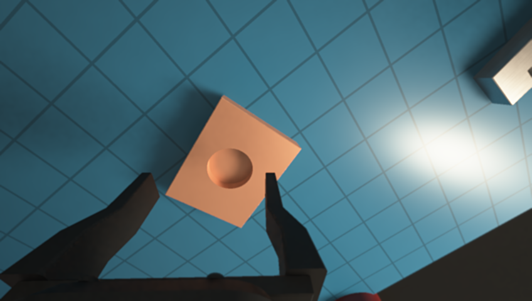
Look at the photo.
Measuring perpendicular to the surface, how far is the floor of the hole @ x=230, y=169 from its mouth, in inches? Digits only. 0.3
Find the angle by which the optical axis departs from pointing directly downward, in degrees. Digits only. 22
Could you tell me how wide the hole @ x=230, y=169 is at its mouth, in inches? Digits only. 1.4
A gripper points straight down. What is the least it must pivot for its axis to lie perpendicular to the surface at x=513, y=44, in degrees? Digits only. 90
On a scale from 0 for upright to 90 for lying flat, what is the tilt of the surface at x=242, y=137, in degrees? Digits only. 90
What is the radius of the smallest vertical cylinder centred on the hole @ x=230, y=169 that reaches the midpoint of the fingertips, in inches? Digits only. 0.4
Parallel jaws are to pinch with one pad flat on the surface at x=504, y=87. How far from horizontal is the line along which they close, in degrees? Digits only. 89
